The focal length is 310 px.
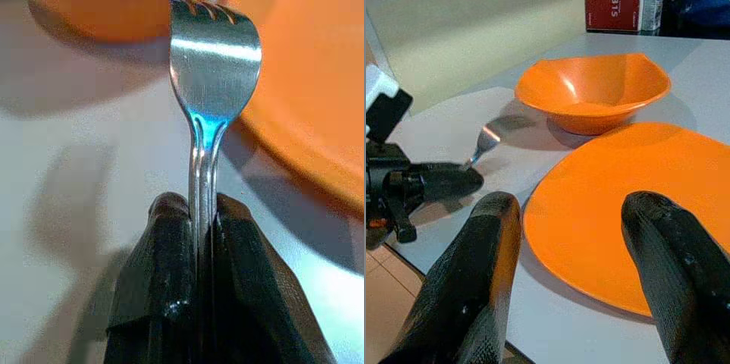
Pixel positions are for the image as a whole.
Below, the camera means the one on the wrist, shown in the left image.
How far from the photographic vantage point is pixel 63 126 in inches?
5.80

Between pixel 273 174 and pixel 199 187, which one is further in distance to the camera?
pixel 273 174

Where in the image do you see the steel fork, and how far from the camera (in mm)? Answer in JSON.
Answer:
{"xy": [214, 91], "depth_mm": 97}

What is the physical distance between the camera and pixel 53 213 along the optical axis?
0.409 feet

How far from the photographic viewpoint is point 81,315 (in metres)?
0.105

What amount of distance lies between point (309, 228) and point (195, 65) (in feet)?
0.253

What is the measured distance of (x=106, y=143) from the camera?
14.3 centimetres

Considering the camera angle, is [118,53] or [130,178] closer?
[130,178]

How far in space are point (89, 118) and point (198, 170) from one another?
0.285 feet

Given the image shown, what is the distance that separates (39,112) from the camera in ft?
0.498

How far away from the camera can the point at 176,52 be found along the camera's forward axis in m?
0.096

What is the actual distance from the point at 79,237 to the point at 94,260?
1.2 cm

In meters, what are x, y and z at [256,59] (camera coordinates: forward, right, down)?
(0.100, 0.024, -0.039)

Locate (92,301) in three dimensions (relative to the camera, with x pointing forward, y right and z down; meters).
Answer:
(0.107, -0.031, 0.042)

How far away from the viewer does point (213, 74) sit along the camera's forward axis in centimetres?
9.8

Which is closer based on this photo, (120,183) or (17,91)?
(120,183)

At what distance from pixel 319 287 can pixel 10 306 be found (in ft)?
0.359

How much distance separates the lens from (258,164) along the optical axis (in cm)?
14.1
